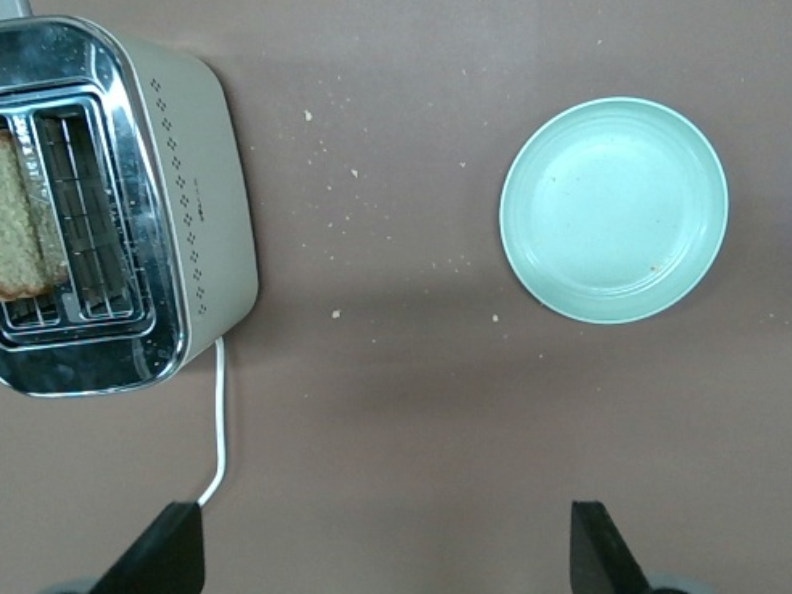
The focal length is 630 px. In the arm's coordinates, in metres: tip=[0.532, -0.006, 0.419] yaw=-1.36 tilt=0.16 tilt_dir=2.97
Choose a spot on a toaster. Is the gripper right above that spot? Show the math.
Toaster: pixel (118, 119)
Going straight down, the gripper lands at: (444, 237)
Gap right in the image ≈ -0.197 m
Gap up in the image ≈ 0.109 m
Image right, in the arm's axes = (cos(yaw), sin(yaw)) = (cos(-1.36), sin(-1.36)) = (0.209, -0.978)
Image up, in the arm's axes = (-sin(yaw), cos(yaw)) = (0.978, 0.209)
Move = gap right × image right + gap up × image up = -0.197 × (0.209, -0.978) + 0.109 × (0.978, 0.209) = (0.065, 0.215) m
New position = tip + move = (0.532, -0.006) + (0.065, 0.215) = (0.597, 0.209) m
Length of the move = √(0.065² + 0.215²) = 0.225 m
Lined up (within 0.02 m)? 0.225 ≥ 0.02, so no
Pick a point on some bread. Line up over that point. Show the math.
Bread: pixel (2, 247)
Going straight down, the gripper lands at: (444, 237)
Gap right in the image ≈ -0.266 m
Gap up in the image ≈ 0.034 m
Image right, in the arm's axes = (cos(yaw), sin(yaw)) = (cos(-1.36), sin(-1.36)) = (0.209, -0.978)
Image up, in the arm's axes = (-sin(yaw), cos(yaw)) = (0.978, 0.209)
Move = gap right × image right + gap up × image up = -0.266 × (0.209, -0.978) + 0.034 × (0.978, 0.209) = (-0.022, 0.267) m
New position = tip + move = (0.532, -0.006) + (-0.022, 0.267) = (0.510, 0.261) m
Length of the move = √((-0.022)² + 0.267²) = 0.268 m
Lined up before the move (within 0.02 m)? 0.268 ≥ 0.02, so no
